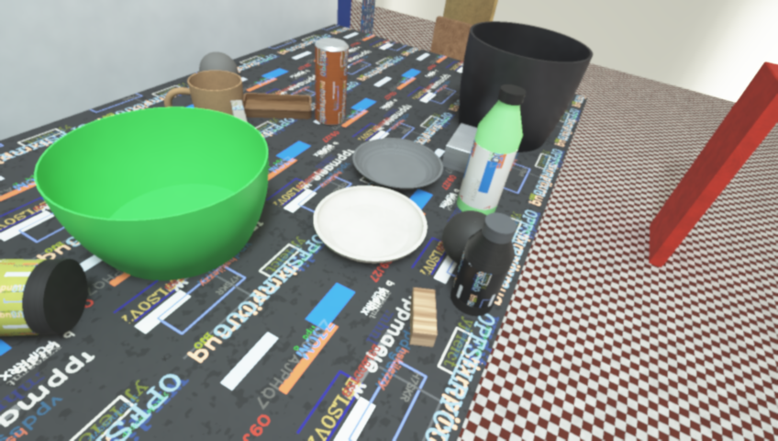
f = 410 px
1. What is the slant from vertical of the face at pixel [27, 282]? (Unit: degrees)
about 71°
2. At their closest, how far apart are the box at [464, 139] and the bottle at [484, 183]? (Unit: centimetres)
about 5.1 cm
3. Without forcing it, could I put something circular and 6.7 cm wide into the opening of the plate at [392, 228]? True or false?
true
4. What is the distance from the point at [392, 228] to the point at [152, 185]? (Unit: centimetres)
about 30.8 cm
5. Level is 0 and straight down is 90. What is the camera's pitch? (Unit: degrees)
about 40°
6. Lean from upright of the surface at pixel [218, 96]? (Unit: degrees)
about 1°
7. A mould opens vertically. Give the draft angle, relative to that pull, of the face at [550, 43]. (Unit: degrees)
about 1°
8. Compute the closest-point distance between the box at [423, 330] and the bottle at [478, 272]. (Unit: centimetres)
about 2.3 cm
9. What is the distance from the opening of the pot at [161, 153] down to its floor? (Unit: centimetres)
about 9.7 cm
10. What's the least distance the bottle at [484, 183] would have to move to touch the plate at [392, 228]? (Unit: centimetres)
about 6.9 cm
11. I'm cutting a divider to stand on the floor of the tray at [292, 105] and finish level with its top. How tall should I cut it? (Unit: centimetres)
about 1.2 cm
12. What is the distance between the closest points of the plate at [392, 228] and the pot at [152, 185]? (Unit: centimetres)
about 6.1 cm
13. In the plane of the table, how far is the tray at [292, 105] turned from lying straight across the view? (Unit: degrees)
about 9°
